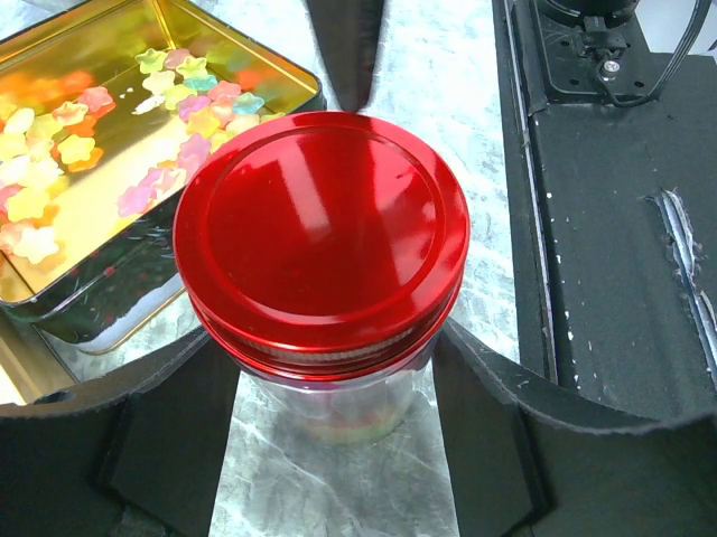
Q1. Fingertips to the red lid, what's the distance? Answer in millimetres.
A1. ~65 millimetres

